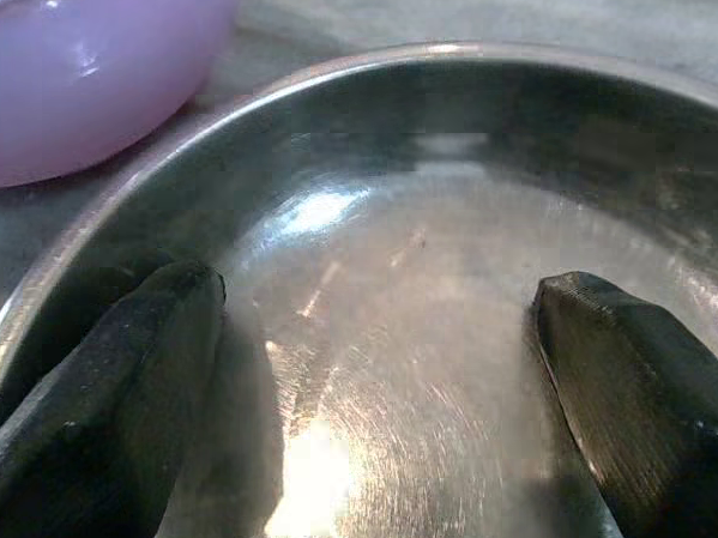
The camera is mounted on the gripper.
Find the steel bowl and give the pixel.
=> (421, 254)
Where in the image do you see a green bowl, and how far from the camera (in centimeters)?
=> I don't see any green bowl in this image.
